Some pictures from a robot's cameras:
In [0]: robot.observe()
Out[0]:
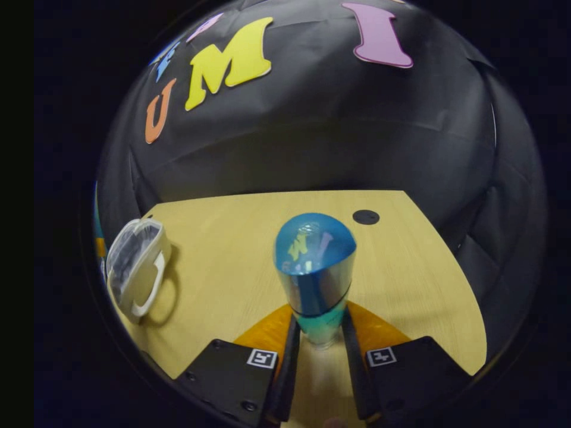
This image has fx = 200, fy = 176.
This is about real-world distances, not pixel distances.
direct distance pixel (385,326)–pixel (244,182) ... 548 mm
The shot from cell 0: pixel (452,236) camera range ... 471 mm
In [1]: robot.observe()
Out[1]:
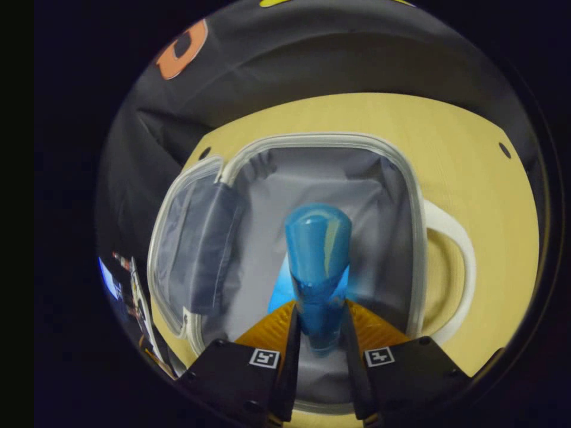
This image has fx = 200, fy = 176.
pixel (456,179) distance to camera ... 186 mm
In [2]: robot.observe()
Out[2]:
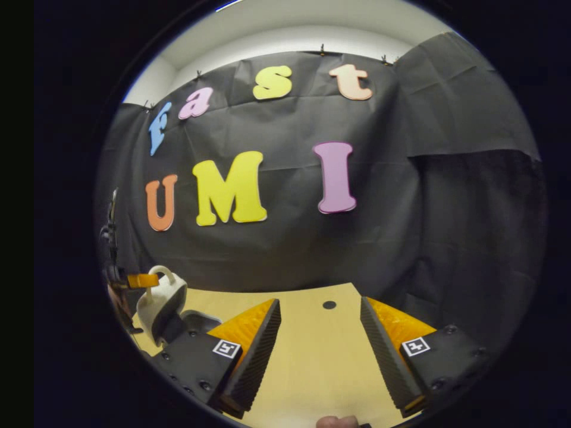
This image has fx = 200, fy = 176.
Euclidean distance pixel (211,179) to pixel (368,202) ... 714 mm
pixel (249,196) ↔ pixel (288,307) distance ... 526 mm
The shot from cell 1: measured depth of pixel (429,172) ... 212 mm
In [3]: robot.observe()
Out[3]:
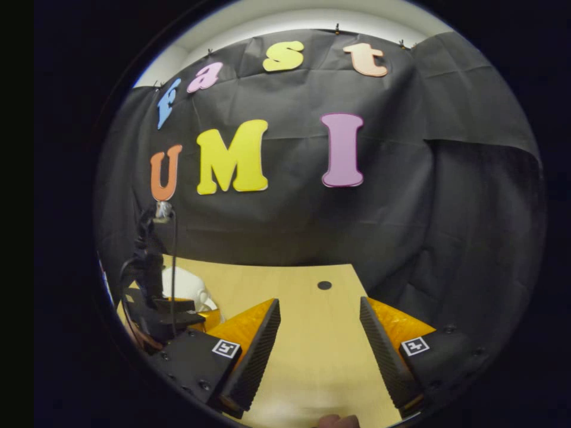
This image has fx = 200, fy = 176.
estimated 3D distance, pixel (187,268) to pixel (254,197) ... 515 mm
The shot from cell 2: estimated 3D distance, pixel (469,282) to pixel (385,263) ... 453 mm
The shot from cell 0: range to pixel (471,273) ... 446 mm
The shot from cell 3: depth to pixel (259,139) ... 703 mm
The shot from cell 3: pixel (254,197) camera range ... 753 mm
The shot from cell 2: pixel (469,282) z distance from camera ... 470 mm
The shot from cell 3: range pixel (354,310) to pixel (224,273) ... 549 mm
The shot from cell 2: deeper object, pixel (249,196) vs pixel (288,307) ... pixel (249,196)
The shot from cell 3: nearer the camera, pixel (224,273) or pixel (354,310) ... pixel (354,310)
